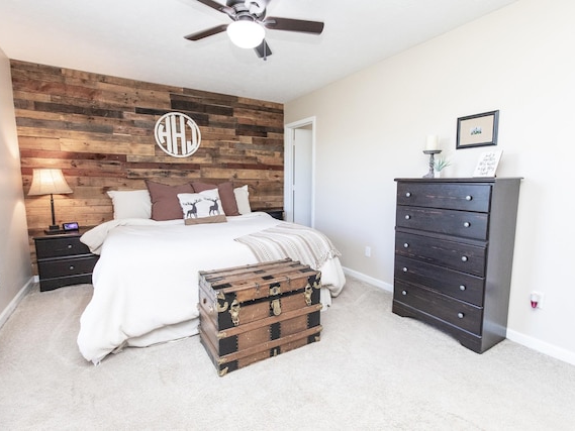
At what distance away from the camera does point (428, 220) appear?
2.24 metres

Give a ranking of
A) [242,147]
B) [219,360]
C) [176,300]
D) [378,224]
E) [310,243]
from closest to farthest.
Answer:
[219,360]
[176,300]
[310,243]
[378,224]
[242,147]

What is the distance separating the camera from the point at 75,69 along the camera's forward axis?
346 centimetres

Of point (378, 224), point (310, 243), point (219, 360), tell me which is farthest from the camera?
point (378, 224)

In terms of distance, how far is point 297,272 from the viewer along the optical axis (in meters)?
2.12

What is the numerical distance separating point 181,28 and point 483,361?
3.25 meters

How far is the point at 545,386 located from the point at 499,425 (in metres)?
0.52

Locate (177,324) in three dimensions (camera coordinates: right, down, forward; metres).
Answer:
(-0.79, 0.78, 2.22)

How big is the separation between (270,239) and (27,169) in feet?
9.32

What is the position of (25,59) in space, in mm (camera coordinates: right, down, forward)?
(-2682, -1609, 3220)

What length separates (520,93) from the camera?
6.69 feet

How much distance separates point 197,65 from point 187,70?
0.22 m

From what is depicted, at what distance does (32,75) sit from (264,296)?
11.6 feet

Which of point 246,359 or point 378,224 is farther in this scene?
point 378,224

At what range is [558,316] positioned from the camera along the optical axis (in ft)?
6.31

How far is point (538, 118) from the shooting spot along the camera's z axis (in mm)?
1965

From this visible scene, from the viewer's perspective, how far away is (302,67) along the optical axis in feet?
10.7

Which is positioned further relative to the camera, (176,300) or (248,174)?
(248,174)

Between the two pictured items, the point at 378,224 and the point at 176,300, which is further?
the point at 378,224

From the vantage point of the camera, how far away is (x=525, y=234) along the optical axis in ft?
6.76

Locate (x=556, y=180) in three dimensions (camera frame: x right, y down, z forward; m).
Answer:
(1.72, -0.23, 1.90)

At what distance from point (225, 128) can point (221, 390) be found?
355 centimetres

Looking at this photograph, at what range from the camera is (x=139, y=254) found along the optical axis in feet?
6.93
